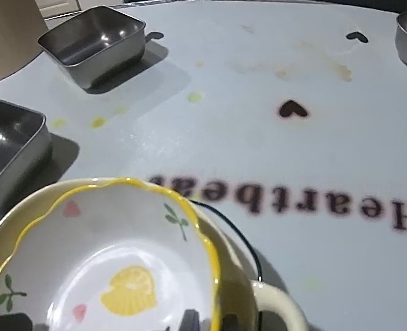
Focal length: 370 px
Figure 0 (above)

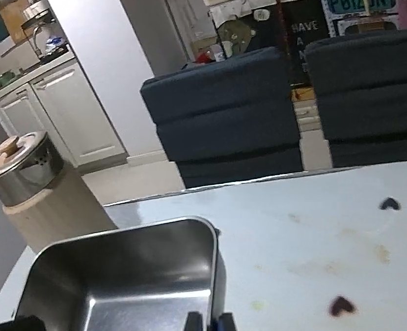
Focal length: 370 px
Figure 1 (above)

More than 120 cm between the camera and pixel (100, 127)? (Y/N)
Y
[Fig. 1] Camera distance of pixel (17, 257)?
105.9 cm
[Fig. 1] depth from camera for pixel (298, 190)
52.0 cm
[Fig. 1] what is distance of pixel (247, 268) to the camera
43.0 cm
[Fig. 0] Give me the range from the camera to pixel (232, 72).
39.1 cm
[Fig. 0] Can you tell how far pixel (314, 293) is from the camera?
22.7 cm
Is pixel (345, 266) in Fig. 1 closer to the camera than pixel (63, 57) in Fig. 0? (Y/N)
Y
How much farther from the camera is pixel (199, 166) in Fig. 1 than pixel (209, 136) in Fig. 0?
69.4 cm
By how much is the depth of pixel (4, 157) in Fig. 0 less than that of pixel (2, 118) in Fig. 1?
218.8 cm
